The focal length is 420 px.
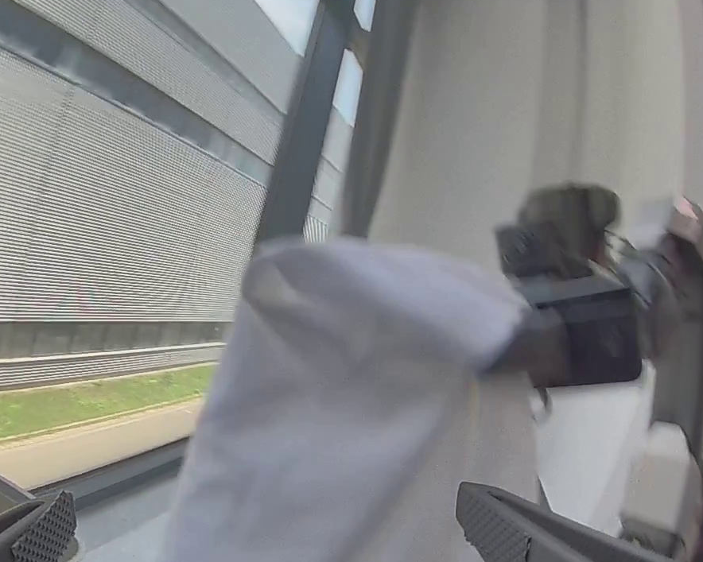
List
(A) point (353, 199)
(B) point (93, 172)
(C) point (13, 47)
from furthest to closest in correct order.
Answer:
1. (A) point (353, 199)
2. (B) point (93, 172)
3. (C) point (13, 47)

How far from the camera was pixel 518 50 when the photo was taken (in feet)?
6.22

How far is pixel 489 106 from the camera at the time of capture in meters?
1.91

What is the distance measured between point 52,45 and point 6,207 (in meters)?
0.34

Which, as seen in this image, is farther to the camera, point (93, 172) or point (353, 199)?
point (353, 199)

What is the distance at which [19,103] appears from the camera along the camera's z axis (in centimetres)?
58.0

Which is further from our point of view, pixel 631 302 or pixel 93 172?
pixel 93 172

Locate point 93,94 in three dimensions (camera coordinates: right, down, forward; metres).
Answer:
(-0.530, -0.407, 0.727)

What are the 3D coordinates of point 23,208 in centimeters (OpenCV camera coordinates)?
(-62.7, -14.7, 64.2)

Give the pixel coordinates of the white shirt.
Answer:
(337, 536)

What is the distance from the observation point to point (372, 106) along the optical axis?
1.69m

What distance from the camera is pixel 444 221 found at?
193.2cm

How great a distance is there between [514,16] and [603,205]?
2239 millimetres

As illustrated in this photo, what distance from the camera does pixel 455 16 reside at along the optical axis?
6.458 feet

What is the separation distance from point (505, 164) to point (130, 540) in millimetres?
2006

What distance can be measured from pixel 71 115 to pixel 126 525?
99.1 cm

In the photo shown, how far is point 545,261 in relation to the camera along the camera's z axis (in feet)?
0.76

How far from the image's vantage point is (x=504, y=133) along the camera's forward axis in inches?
74.52
